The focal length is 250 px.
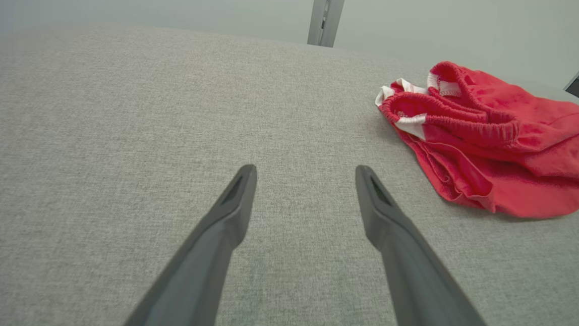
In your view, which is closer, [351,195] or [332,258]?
[332,258]

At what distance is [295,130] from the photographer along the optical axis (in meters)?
0.218

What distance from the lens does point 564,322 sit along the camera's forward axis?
0.142 metres

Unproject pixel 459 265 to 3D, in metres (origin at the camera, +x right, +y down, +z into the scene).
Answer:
(0.113, 0.068, 0.156)

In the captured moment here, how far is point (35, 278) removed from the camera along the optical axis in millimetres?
123

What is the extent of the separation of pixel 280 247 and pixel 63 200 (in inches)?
5.38

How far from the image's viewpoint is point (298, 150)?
0.666 ft

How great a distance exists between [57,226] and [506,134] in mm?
301

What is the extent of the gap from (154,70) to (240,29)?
0.451m

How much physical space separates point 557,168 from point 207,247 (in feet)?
0.841

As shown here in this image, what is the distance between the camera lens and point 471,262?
0.520 feet

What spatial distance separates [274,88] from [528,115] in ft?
0.782

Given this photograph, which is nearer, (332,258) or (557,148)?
(332,258)

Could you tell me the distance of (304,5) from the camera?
2.005ft

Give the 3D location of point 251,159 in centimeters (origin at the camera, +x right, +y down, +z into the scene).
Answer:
(-2.9, -0.3, 19.0)

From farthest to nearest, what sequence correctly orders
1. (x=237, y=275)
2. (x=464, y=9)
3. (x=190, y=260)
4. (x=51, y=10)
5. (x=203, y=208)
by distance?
(x=464, y=9) > (x=51, y=10) > (x=203, y=208) > (x=237, y=275) > (x=190, y=260)

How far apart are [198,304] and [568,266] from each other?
258 mm

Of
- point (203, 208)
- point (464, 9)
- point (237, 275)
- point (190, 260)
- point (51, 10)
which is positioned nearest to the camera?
point (190, 260)

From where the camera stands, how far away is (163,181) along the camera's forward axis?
0.553 feet

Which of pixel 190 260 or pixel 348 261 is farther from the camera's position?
pixel 348 261

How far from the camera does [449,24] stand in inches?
26.19

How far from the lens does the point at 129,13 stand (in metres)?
0.580

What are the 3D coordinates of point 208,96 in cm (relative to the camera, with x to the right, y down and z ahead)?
(-7.7, -6.3, 23.6)
